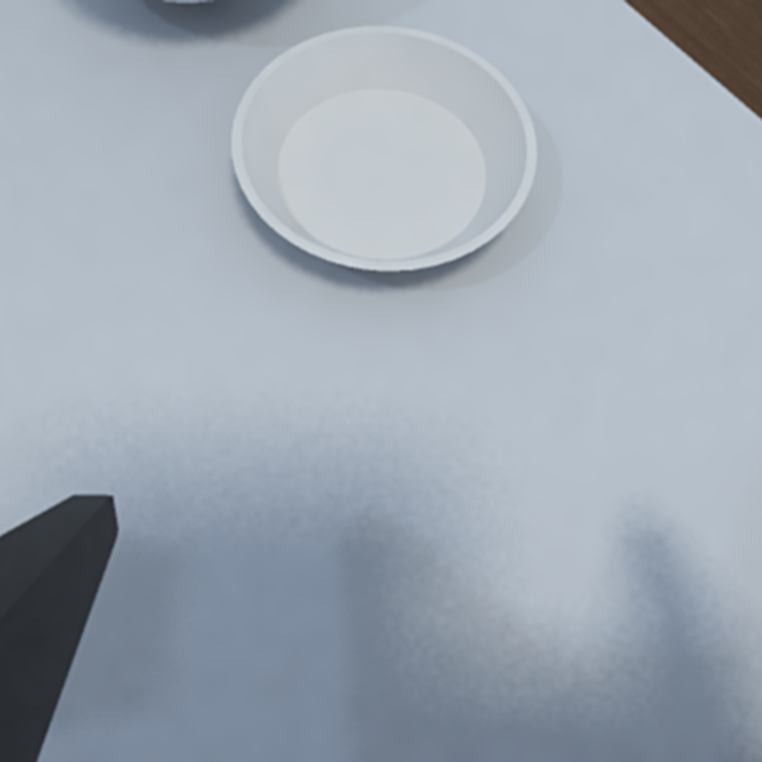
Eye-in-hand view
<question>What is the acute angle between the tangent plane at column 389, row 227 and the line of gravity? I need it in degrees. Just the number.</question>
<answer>90</answer>
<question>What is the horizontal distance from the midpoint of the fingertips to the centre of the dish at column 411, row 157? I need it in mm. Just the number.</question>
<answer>84</answer>
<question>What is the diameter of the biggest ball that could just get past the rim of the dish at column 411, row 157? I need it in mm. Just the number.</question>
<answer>58</answer>
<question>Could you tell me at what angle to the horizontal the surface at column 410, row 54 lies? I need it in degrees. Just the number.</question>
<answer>57</answer>
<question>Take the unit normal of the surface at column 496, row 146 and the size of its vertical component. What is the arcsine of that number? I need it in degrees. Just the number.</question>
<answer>35</answer>
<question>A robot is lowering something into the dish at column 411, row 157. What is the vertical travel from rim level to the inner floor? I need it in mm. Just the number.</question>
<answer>10</answer>
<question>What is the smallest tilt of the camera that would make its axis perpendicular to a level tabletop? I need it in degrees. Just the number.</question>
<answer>23</answer>
